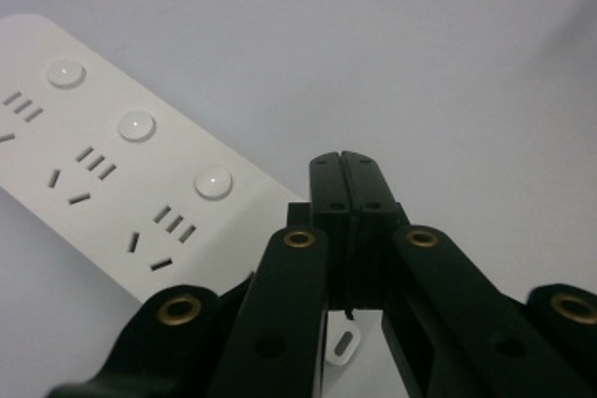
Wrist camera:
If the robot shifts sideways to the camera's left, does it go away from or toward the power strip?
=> Toward.
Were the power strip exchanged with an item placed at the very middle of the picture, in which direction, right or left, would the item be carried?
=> Left.
